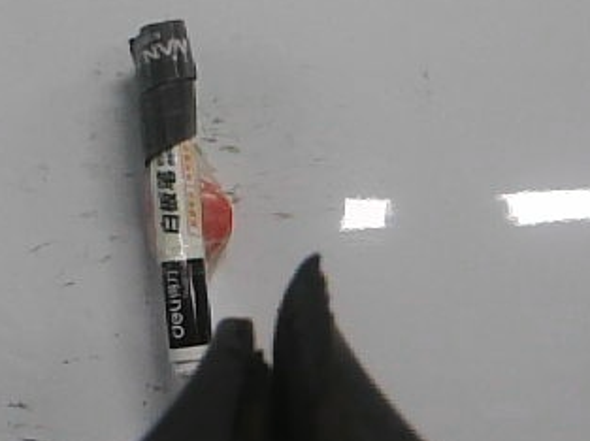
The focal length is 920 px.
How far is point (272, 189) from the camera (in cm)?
33.0
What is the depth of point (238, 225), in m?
0.328
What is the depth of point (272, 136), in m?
0.332
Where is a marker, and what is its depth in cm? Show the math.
Location: (163, 61)
Edge pixels: (151, 202), (201, 196)
Span in the image = √((201 - 151)² + (202 - 196)²) = 50 px
Physical span ≈ 1.7 cm
Depth = focal length × physical span / span in the image = 920 × 1.7 / 50 = 31.3 cm
